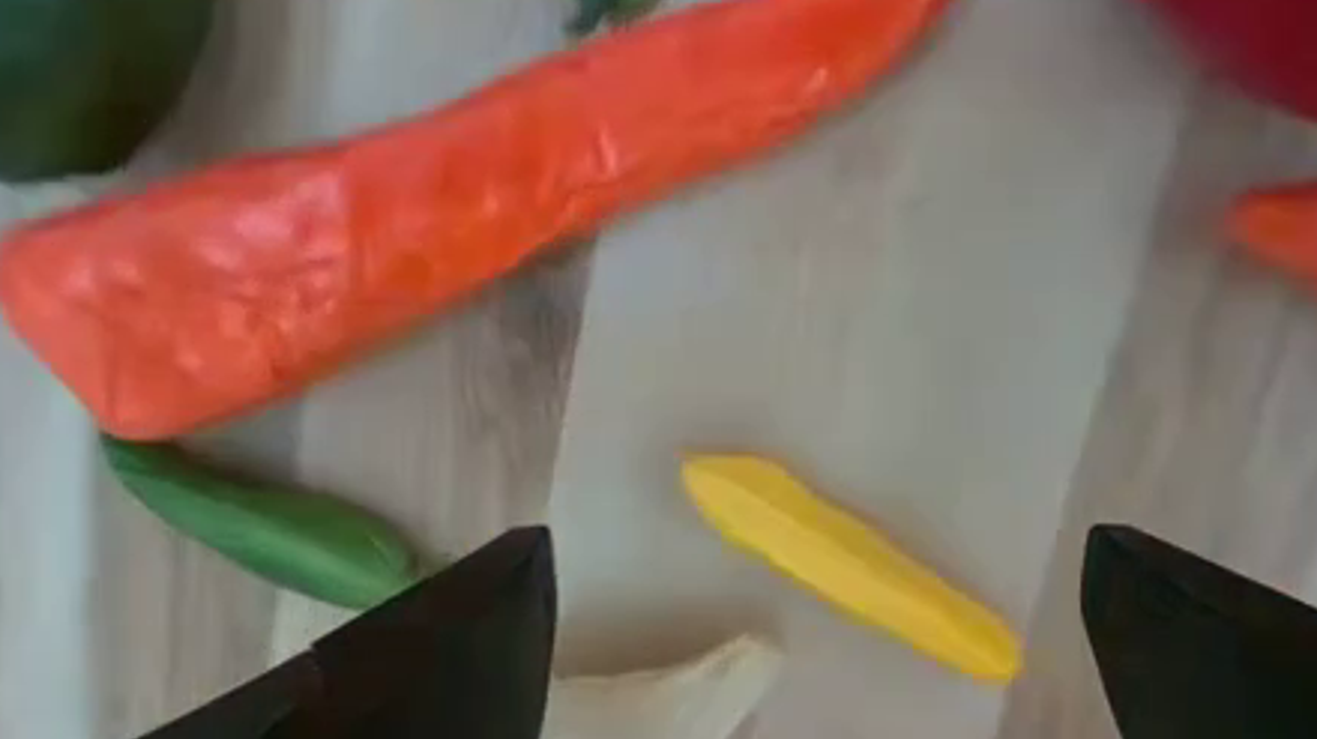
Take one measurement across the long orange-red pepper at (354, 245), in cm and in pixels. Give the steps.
Physical span ≈ 12.5 cm
Opposite edges: (34, 350), (883, 74)
Span in pixels = √((883 − 34)² + (350 − 74)²) = 893 px
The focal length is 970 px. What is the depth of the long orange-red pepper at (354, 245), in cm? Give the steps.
Depth = focal length × physical span / span in pixels = 970 × 12.5 / 893 = 13.6 cm
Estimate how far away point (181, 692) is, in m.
0.175
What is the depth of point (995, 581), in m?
0.170
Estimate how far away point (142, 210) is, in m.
0.130
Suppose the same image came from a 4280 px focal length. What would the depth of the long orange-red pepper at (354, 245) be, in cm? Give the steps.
Depth = focal length × physical span / span in pixels = 4280 × 12.5 / 893 = 59.9 cm
